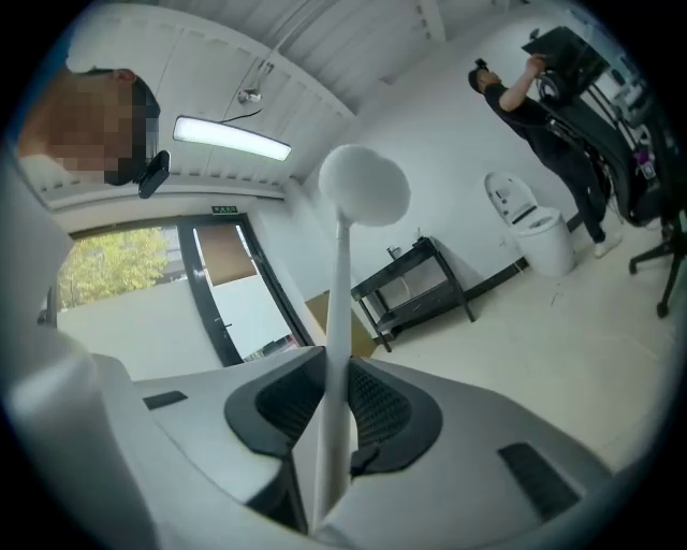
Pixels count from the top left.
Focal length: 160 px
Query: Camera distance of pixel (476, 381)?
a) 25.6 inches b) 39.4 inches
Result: a)
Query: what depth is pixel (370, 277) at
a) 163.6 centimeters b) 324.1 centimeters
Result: a)
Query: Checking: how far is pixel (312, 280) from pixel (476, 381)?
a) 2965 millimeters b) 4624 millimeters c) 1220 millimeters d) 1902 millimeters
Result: d)
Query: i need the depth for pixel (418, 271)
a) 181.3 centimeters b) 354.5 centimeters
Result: a)
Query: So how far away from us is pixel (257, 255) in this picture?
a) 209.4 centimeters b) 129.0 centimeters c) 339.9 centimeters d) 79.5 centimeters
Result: a)
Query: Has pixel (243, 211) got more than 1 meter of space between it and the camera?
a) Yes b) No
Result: a)
